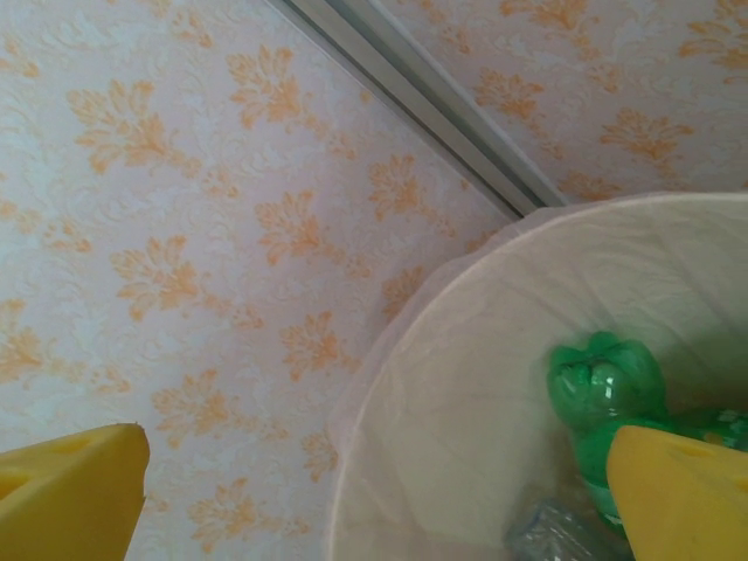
[INFO] the green bottle located at [608, 386] side relative to gripper (left/right): right
[INFO] camera range to the green bottle located at [608, 386] (centimetres): 25
